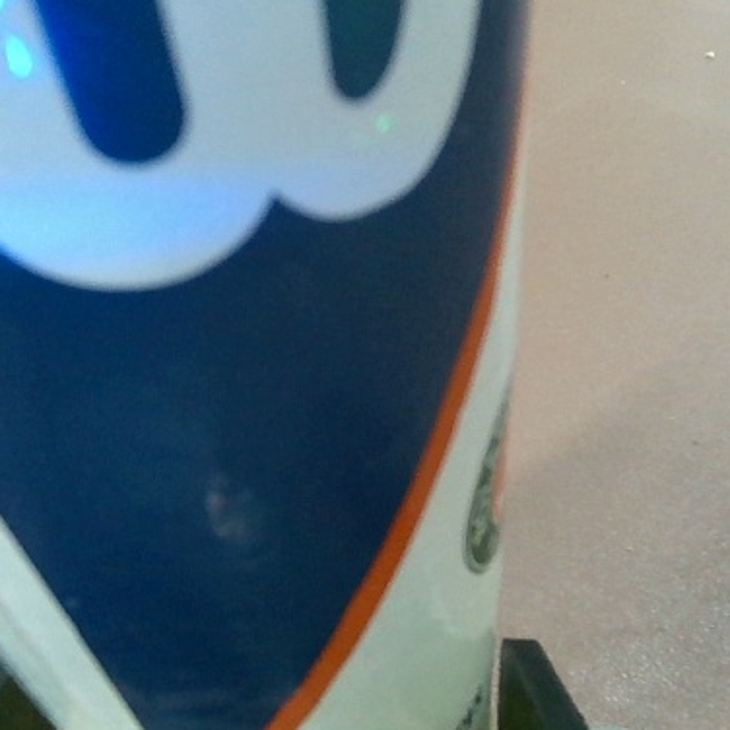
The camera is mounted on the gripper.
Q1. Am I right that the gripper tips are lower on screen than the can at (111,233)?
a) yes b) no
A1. a

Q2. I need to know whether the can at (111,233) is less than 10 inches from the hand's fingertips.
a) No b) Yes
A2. b

